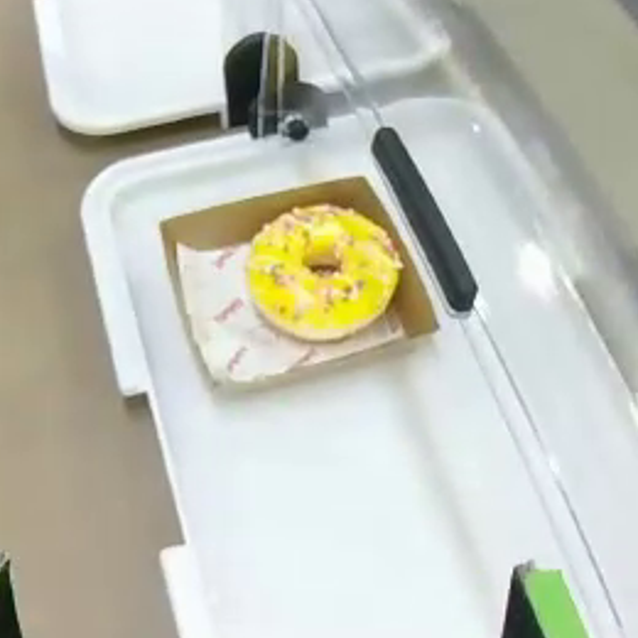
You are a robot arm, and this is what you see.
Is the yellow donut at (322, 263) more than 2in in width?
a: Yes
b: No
a

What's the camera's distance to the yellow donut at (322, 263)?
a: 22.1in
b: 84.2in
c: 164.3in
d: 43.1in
a

